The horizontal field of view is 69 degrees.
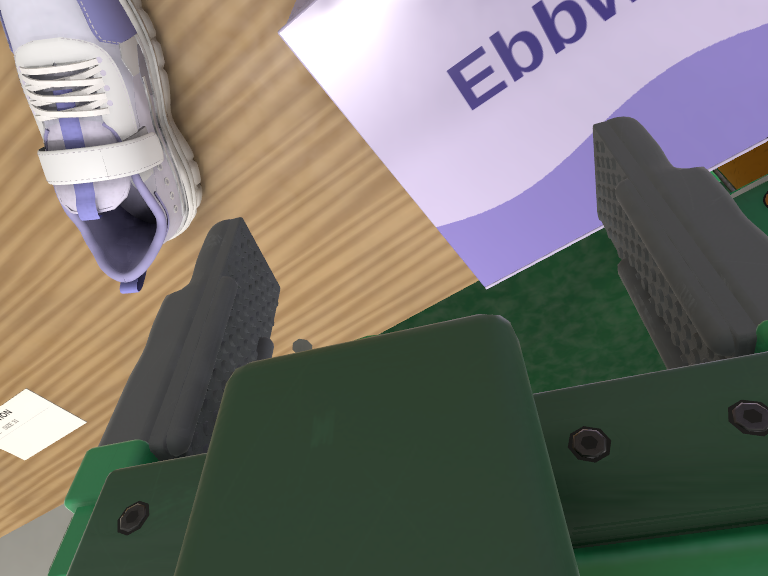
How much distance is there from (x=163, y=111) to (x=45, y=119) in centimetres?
7.6

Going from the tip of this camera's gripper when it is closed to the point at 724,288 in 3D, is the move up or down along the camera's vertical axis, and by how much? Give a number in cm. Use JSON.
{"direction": "down", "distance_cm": 2.1}

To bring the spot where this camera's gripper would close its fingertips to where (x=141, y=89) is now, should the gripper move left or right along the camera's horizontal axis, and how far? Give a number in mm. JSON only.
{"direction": "left", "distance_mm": 166}

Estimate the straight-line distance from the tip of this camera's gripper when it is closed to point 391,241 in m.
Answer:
0.335

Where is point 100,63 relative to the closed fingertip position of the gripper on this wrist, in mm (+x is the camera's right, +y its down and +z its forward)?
(-179, -113, 177)

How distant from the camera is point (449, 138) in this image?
11.91 inches

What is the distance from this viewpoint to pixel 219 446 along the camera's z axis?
0.053 m

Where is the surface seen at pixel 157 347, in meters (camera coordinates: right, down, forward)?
(-0.049, 0.013, 0.121)

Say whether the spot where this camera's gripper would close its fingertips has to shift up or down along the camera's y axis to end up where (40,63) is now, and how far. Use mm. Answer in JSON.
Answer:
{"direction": "up", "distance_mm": 112}

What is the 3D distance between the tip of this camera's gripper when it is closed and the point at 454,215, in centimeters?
18.2

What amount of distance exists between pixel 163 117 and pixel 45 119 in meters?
0.075

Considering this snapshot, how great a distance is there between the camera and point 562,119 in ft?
0.973

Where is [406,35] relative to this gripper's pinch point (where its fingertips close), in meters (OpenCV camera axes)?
(0.001, -0.101, 0.112)

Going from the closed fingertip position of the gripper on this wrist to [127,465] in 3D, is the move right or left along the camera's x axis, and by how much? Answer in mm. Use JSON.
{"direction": "left", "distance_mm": 54}

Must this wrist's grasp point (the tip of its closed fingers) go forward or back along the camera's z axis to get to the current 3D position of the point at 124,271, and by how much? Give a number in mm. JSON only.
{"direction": "forward", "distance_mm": 234}

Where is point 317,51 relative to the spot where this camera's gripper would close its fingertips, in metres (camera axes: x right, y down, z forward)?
(-0.042, -0.095, 0.116)

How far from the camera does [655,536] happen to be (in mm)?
58

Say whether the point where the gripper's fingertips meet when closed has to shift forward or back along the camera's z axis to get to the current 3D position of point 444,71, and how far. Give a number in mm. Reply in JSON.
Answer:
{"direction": "forward", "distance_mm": 123}

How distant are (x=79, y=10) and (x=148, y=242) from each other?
16.7 cm

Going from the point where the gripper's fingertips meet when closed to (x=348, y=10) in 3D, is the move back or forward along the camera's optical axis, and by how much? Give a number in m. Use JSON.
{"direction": "forward", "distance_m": 0.104}
